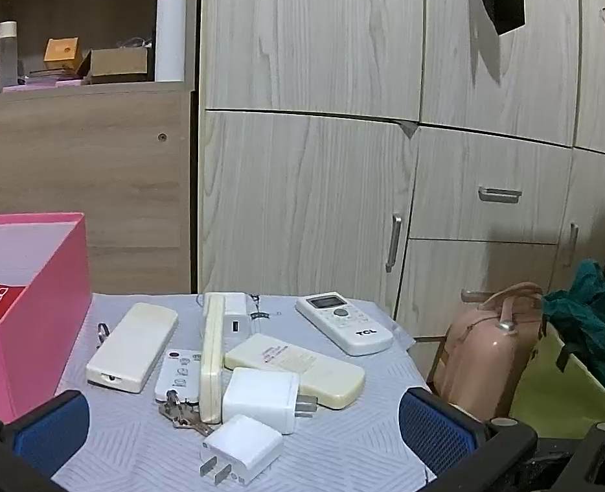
Give the pixel coordinates of a pink bag. Answer in JSON.
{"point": [491, 348]}
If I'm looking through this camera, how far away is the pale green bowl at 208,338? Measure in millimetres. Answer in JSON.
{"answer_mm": null}
Roughly how much farther back than the spot at pixel 315,402 is the spot at pixel 427,26? Measure in millimetres. Answer in JSON.
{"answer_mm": 430}
Estimate how far from the lens the grey patterned cloth at 355,458 is. Measure in millimetres. Answer in JSON.
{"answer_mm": 323}
Work out how far the spot at pixel 91,390 is from the spot at pixel 74,288. Measure in millimetres. Answer in JSON.
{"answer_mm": 120}
